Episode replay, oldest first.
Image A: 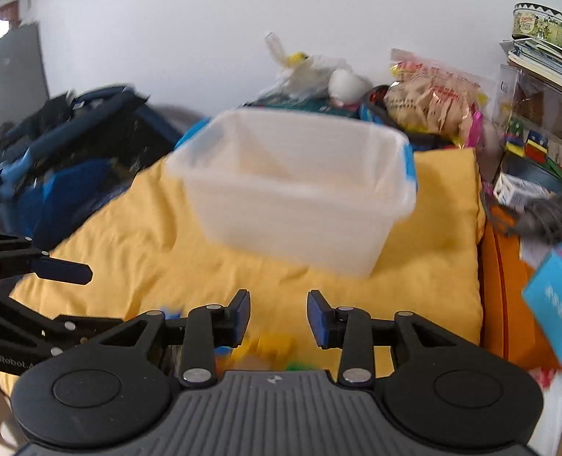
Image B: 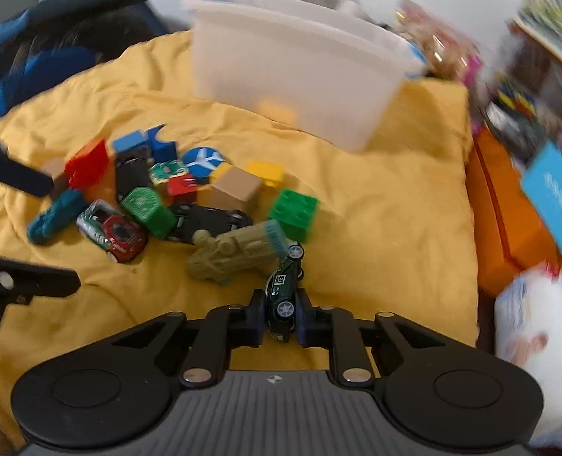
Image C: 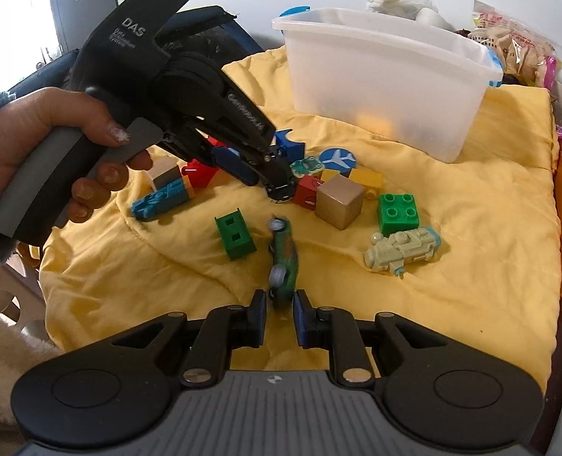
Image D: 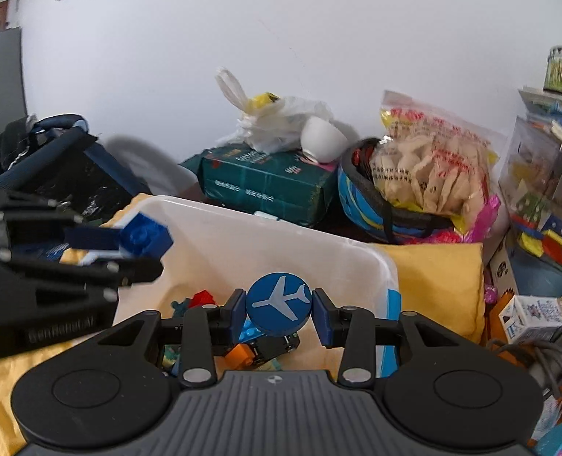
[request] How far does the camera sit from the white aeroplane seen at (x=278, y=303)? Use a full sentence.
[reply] Looking through the camera, the white aeroplane seen at (x=278, y=303) is about 5.3 inches away.
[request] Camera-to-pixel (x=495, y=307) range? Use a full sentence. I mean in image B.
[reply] The range from the camera to pixel (x=495, y=307) is 8.4 inches.
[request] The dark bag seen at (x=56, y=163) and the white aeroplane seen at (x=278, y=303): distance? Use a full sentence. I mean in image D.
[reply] The 3D distance between the dark bag seen at (x=56, y=163) and the white aeroplane seen at (x=278, y=303) comes to 24.1 inches.
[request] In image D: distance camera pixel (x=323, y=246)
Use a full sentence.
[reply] Seen from the camera, pixel (x=323, y=246) lies at a depth of 9.7 inches.
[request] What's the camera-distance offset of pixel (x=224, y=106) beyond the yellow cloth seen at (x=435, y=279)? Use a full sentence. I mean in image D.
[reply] The range offset of pixel (x=224, y=106) beyond the yellow cloth seen at (x=435, y=279) is 13.9 inches.
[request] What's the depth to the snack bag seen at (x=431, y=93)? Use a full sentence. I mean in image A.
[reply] The snack bag seen at (x=431, y=93) appears at a camera distance of 17.3 inches.
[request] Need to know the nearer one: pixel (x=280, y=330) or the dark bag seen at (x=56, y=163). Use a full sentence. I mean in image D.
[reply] Of pixel (x=280, y=330) and the dark bag seen at (x=56, y=163), the lower depth value goes to pixel (x=280, y=330).
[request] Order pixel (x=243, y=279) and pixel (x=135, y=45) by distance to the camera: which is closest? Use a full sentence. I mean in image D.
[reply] Between pixel (x=243, y=279) and pixel (x=135, y=45), the lens is nearest to pixel (x=243, y=279).
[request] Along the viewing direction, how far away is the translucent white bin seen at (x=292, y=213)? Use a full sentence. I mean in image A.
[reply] From the lens, the translucent white bin seen at (x=292, y=213) is about 10.9 inches away.
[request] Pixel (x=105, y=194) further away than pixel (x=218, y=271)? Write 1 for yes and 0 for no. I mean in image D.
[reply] 1
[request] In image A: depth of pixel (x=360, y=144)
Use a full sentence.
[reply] In camera coordinates, pixel (x=360, y=144) has a depth of 14.1 inches.
